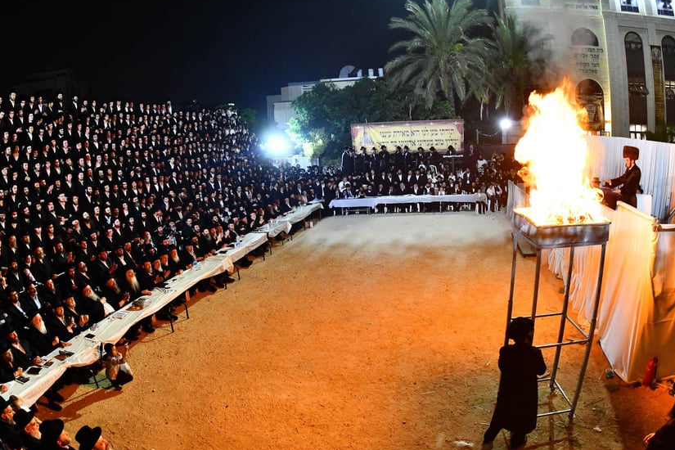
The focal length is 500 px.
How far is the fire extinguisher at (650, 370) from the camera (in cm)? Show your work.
Endpoints: (655, 356), (645, 387)
Real size ≈ 42.4 cm
Apparent size = sqrt((655 - 645)^2 + (387 - 356)^2) = 33 px
Depth = focal length * real size / apparent size = 500 * 42.4 / 33 = 642.4 cm
